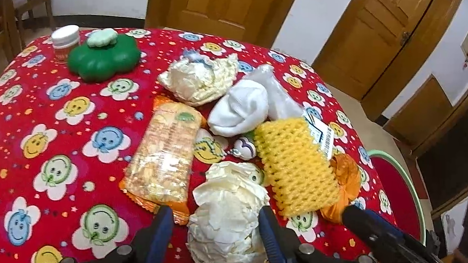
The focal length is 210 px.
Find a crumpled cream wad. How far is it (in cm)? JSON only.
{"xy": [230, 214], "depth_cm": 10.6}
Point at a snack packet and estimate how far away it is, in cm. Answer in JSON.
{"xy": [164, 157], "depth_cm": 13.7}
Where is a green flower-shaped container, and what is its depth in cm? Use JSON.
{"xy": [104, 58], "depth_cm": 18.2}
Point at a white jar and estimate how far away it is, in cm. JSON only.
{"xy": [65, 38], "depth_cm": 16.8}
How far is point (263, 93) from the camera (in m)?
0.166
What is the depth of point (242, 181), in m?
0.124
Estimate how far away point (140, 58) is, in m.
0.228
